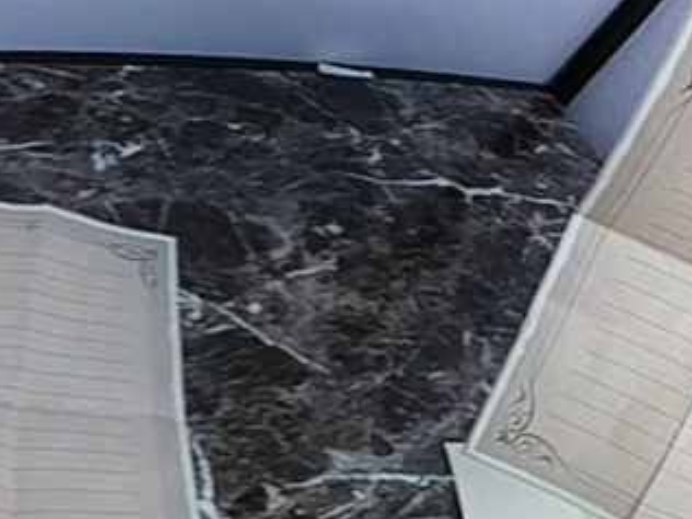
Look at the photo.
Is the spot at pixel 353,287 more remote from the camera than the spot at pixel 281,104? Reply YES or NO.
NO
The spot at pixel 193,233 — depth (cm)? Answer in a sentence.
It's 48.5 cm away.
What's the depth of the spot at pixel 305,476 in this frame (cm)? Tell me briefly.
Close to 41.8 cm.
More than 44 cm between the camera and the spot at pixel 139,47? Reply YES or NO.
YES
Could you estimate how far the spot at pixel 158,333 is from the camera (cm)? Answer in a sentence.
The spot at pixel 158,333 sits about 42.1 cm away.
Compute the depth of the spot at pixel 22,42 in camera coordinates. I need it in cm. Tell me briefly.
About 51.8 cm from the camera.
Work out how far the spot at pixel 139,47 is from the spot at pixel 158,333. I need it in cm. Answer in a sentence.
They're about 27.6 cm apart.
